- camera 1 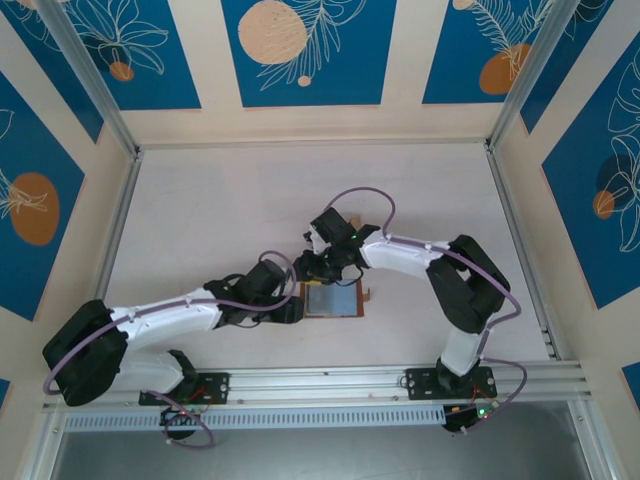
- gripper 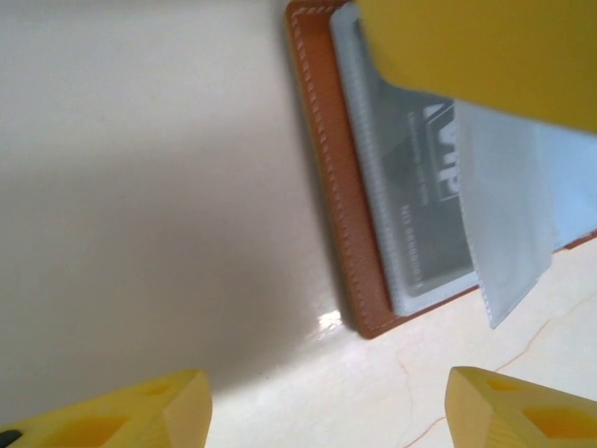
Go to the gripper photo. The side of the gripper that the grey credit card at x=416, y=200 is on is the right.
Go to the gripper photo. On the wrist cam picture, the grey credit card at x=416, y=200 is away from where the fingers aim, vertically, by 3 cm up.
